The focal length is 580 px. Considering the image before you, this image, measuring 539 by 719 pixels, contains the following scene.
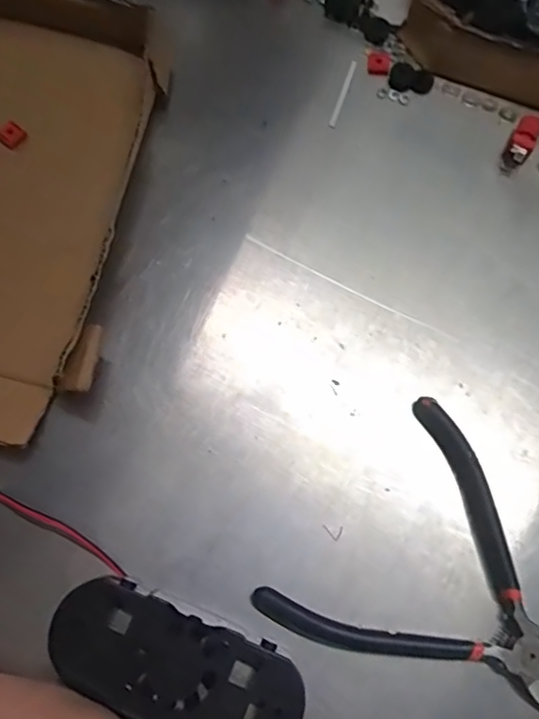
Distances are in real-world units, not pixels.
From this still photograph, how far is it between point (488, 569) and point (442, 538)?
0.026 m

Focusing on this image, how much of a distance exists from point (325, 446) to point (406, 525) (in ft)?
0.181

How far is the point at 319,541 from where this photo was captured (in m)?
0.280

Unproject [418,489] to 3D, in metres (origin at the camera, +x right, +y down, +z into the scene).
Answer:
(0.075, 0.066, 0.290)

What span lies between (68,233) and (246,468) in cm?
30.7

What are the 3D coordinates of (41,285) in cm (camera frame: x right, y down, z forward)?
(-20.1, -6.5, 50.9)

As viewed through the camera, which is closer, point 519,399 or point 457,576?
point 457,576

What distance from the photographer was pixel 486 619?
27.4 cm

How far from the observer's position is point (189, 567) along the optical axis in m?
0.277

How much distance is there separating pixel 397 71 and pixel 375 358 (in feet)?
0.628

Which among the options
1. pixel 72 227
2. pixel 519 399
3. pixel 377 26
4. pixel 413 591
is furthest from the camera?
pixel 72 227

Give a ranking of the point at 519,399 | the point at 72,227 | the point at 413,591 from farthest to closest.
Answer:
the point at 72,227
the point at 519,399
the point at 413,591

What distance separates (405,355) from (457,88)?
0.185 m

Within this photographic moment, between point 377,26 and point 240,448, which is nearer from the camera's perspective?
point 240,448

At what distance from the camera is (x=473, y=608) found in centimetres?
27.4

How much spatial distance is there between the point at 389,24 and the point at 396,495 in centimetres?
29.7

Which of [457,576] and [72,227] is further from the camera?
[72,227]

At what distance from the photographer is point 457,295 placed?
32.8cm

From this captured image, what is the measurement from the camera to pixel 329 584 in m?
0.273

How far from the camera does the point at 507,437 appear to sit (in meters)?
0.302

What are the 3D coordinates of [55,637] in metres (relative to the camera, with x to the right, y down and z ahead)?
(-0.094, 0.123, 0.249)

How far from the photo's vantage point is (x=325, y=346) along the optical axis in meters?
0.313

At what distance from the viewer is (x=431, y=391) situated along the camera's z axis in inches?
12.07
